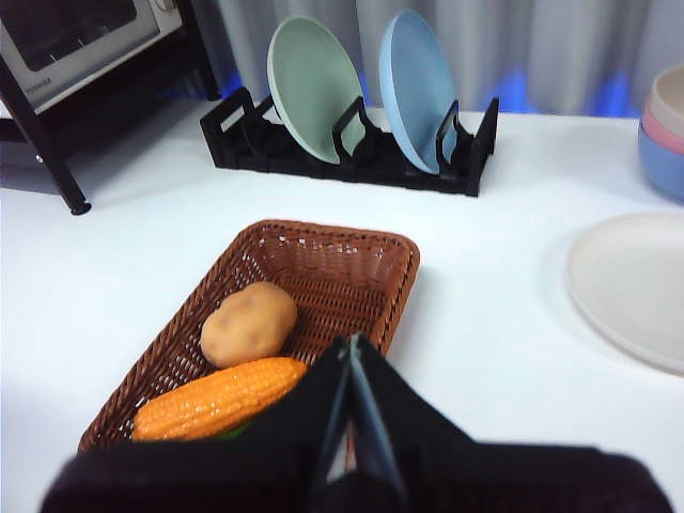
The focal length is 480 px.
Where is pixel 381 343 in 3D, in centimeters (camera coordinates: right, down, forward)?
(2.4, 7.0, 37.8)

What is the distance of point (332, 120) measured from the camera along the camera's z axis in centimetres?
67.2

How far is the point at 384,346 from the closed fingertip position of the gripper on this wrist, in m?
0.25

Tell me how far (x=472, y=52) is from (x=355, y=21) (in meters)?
0.19

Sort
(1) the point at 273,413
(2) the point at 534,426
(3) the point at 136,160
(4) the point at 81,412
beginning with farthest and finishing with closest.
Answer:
1. (3) the point at 136,160
2. (4) the point at 81,412
3. (2) the point at 534,426
4. (1) the point at 273,413

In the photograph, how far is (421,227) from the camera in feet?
1.88

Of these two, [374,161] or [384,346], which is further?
[374,161]

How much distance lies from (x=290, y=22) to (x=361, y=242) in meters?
0.32

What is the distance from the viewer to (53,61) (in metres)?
0.61

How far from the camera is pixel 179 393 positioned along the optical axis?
1.200 feet

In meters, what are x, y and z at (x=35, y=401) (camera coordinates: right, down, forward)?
(-0.292, 0.136, 0.448)

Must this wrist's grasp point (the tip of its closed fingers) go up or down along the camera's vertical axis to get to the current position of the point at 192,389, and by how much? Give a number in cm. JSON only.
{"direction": "down", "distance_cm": 7.6}

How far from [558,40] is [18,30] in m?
0.69

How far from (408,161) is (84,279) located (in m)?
0.42

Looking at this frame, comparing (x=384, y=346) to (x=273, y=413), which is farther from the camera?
(x=384, y=346)

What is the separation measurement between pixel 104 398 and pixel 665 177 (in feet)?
2.00

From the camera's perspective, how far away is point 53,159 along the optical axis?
607mm

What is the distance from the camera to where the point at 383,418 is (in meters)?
0.09

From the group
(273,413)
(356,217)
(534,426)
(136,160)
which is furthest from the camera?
(136,160)

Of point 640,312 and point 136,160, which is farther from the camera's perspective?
point 136,160

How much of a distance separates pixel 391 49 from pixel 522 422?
1.289 feet

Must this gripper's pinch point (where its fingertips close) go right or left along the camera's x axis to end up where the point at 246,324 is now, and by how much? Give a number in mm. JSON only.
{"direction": "left", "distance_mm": 85}

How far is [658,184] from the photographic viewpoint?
1.773 feet

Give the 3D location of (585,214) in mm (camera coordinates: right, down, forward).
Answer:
(268, -47, 554)

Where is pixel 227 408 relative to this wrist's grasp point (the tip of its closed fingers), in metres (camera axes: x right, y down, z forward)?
(-0.092, 0.089, 0.226)

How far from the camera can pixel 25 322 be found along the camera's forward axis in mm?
529

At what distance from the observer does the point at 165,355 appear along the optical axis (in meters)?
0.40
